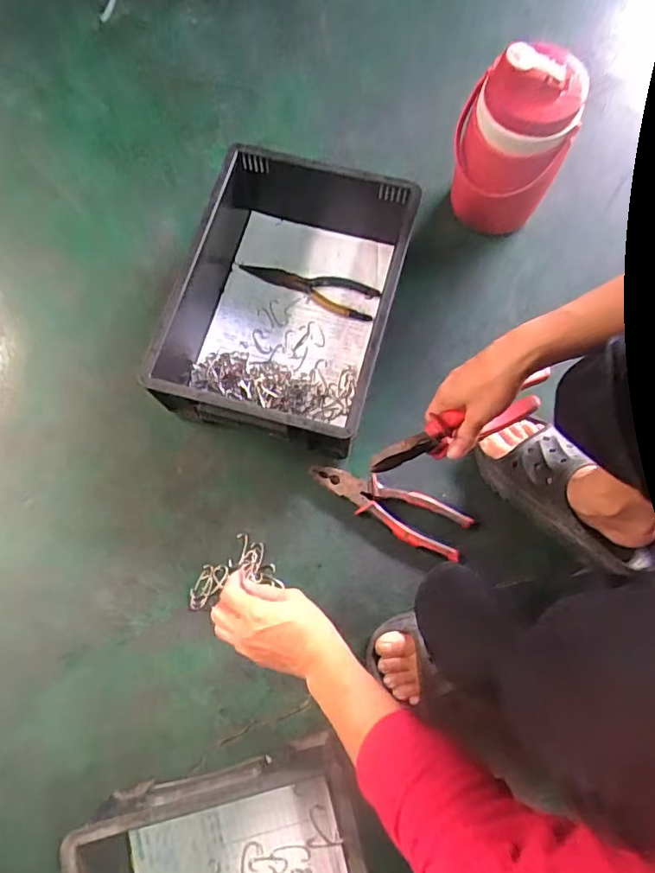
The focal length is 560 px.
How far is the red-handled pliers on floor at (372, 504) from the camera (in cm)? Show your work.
Opposite edges: (320, 466), (465, 528)
Physical size across the line of sight ≈ 18.9 cm
Size in the image = √((465 - 320)² + (528 - 466)²) = 158 px
Distance from the camera = focal length × physical size / size in the image = 560 × 18.9 / 158 = 67.0 cm
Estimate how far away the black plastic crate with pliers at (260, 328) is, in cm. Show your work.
Opposite edges: (316, 162), (242, 426)
Physical size across the line of sight ≈ 34.2 cm
Size in the image = √((316 - 242)² + (426 - 162)²) = 274 px
Distance from the camera = focal length × physical size / size in the image = 560 × 34.2 / 274 = 69.9 cm
